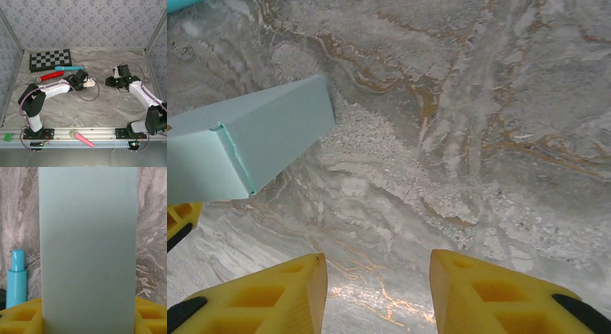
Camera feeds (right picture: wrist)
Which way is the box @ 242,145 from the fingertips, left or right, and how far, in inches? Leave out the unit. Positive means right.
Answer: -2.7
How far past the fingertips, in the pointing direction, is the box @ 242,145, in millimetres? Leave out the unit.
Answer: 68
